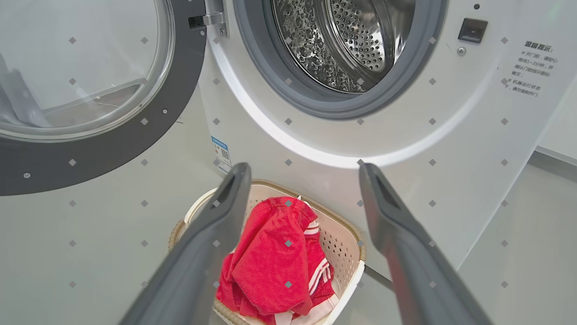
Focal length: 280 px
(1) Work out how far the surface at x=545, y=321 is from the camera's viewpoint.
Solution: 18.6 in
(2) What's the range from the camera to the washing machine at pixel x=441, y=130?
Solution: 12.8 in
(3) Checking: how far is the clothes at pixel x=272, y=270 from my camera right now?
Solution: 17.9 in
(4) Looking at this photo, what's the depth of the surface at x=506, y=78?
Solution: 10.0 in
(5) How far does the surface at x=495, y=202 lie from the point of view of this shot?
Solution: 12.5 in
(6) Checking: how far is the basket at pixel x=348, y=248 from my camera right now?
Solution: 18.8 in
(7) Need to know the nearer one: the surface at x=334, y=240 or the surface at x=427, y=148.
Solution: the surface at x=427, y=148
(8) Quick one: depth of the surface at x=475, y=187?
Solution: 12.7 in
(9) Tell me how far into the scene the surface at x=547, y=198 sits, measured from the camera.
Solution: 28.3 in
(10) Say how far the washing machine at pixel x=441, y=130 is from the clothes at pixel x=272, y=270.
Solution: 13.0 in
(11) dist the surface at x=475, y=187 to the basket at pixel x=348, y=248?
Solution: 9.1 in
